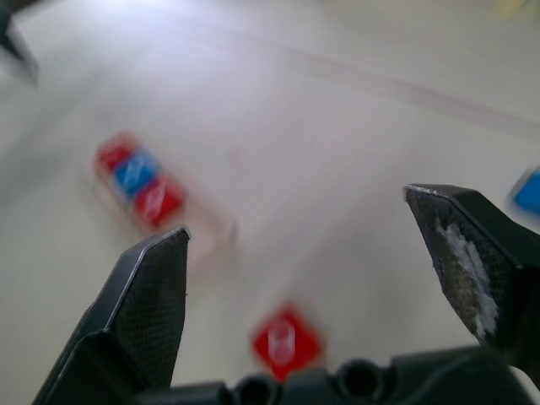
the spot at (89,326) distance from lens (mm) = 61
farther from camera (the spot at (79,190) vs the spot at (243,310)) = spot at (79,190)
3D distance between the spot at (89,326) and the spot at (79,190) (mm) = 220
the spot at (285,303)-the spot at (453,292) closer to camera = spot at (453,292)
depth reading for the spot at (284,179) (mm) = 252
the spot at (295,263) range from camera (mm) = 208
the spot at (284,179) distance from the spot at (285,303) (mm) = 97
